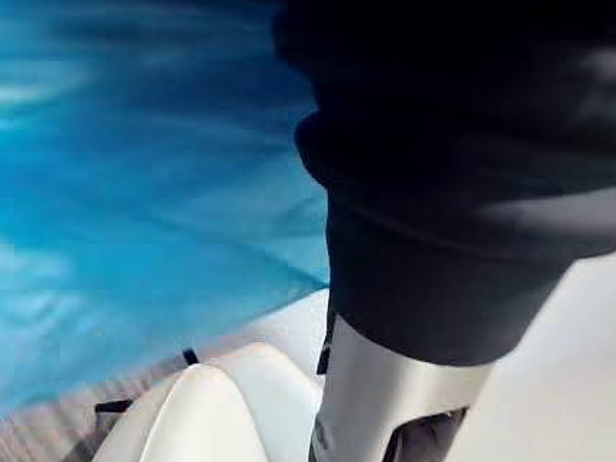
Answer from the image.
Q1. Camera distance of point [119, 401]? Give it in millimeters.
A1. Approximately 1004 millimeters.

Q2. For this image, determine the depth of point [575, 137]. Give it in millimeters.
A2. Approximately 71 millimeters.

Q3. Please estimate how far point [364, 253] lies from point [575, 137]. Give it in millimeters.
A3. Approximately 45 millimeters.

Q4. How far would I have to move to get from point [606, 106] to point [563, 220] in a straight line? Give it in millimeters.
A4. Approximately 22 millimeters.

Q5. How far off is point [515, 158] from whoever took this picture? Give it in millimeters.
A5. Approximately 77 millimeters.

Q6. distance point [515, 158] and point [491, 203]
Give it in millimeters.
A6. Approximately 9 millimeters.

